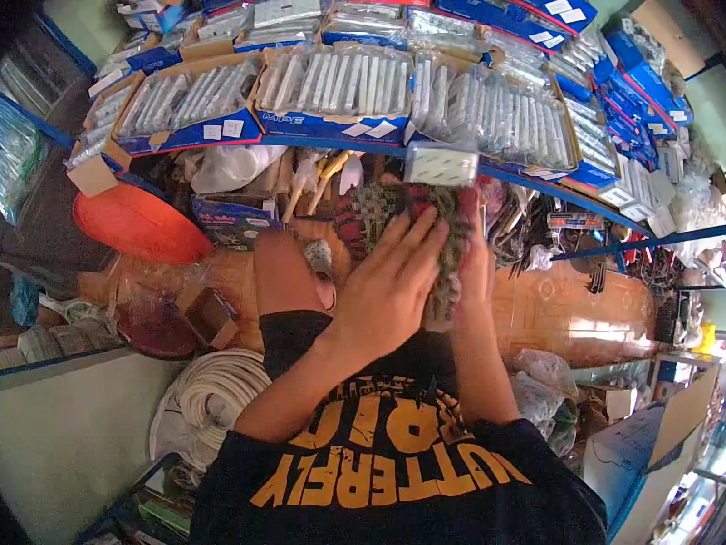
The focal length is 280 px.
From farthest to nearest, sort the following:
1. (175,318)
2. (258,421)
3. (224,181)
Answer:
1. (175,318)
2. (224,181)
3. (258,421)

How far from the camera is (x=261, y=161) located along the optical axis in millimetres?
725

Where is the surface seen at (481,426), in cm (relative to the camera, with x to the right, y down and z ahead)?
(17.3, 22.6, 34.0)

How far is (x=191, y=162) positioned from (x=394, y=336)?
834 mm

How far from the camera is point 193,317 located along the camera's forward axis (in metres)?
0.95

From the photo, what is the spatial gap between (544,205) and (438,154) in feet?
3.06

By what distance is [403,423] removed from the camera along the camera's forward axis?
338 millimetres

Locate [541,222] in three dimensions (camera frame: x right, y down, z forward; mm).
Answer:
(727, -207, 964)

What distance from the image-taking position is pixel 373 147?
1.308 feet

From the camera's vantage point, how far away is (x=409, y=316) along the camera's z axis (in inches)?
9.84

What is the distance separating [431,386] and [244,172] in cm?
73.0

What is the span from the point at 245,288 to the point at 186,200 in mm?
441

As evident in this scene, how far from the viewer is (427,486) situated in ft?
0.66

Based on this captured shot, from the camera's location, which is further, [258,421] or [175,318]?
[175,318]

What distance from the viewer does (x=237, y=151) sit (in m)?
0.68

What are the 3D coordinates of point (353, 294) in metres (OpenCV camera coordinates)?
(-0.009, 0.021, 0.258)

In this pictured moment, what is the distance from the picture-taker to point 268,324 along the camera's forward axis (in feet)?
1.73

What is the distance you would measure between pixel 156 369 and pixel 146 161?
744mm

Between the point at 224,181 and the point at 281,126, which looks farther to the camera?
the point at 224,181

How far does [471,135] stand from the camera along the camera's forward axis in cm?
32.9

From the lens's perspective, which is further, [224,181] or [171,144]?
[224,181]

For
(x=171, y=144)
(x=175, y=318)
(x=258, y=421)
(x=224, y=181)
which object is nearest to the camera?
(x=258, y=421)

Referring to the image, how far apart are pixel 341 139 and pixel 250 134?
14.5cm
